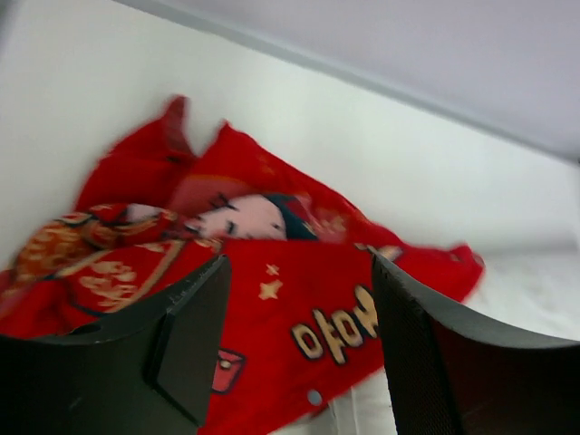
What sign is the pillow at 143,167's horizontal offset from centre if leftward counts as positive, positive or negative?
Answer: positive
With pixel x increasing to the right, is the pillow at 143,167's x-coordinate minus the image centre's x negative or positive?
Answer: negative
